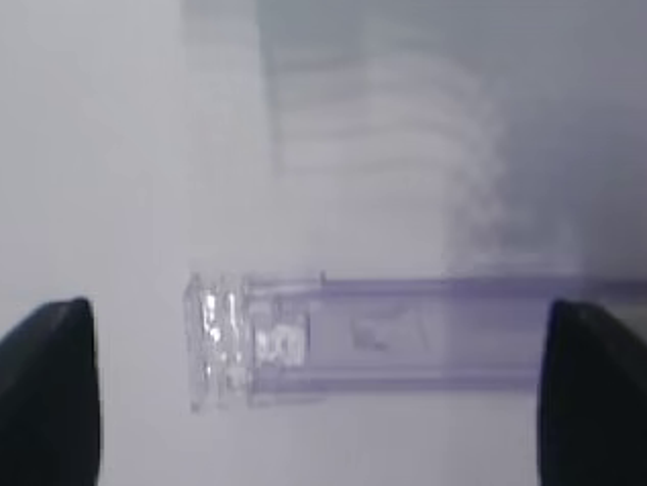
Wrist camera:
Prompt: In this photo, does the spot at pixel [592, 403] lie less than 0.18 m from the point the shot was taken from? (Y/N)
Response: Y.

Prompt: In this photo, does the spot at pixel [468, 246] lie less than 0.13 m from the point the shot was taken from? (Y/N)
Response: N.

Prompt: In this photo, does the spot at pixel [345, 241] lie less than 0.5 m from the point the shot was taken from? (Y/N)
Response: Y.

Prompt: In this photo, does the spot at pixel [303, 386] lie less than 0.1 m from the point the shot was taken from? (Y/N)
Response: N.

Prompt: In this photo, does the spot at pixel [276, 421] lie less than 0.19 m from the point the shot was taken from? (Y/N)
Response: N.

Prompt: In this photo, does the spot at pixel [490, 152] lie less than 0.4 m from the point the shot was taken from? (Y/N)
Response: Y.

